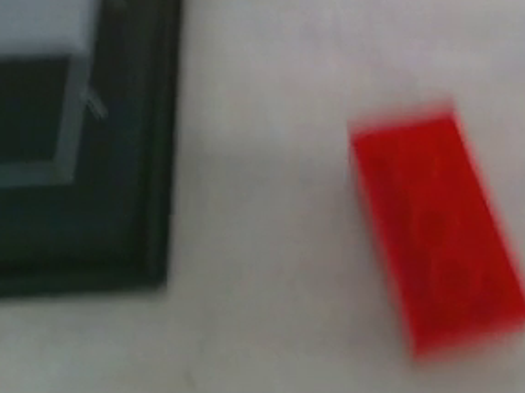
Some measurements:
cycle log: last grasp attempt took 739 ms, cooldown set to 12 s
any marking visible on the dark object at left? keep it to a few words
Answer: Pale grey lines and patches
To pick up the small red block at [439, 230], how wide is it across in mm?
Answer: About 33 mm.
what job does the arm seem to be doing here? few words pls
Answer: Probably picking up the red block
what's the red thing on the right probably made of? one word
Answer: Plastic
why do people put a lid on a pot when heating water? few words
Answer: To trap heat and boil faster
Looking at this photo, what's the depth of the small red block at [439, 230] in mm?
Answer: About 189 mm.
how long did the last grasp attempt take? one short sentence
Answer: The last grasp attempt took 739 ms.
